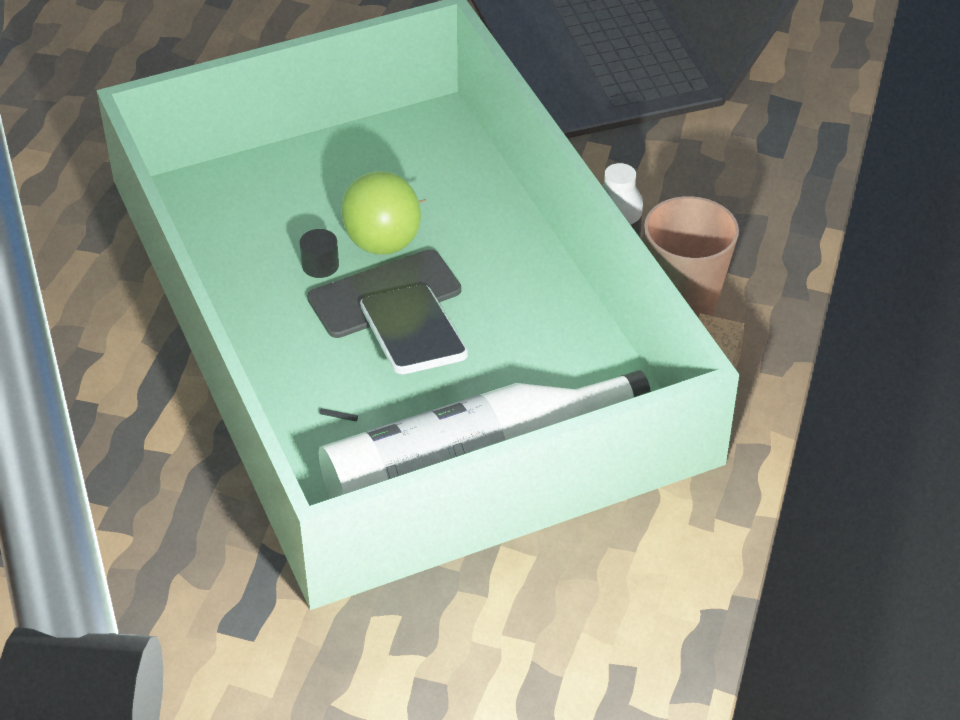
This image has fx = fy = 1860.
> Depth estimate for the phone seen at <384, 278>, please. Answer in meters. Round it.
Roughly 1.8 meters.
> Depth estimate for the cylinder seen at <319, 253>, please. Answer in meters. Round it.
Roughly 1.8 meters.
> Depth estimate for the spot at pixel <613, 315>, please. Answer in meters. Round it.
Roughly 1.8 meters.
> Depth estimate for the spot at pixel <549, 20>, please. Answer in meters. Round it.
Roughly 2.1 meters.
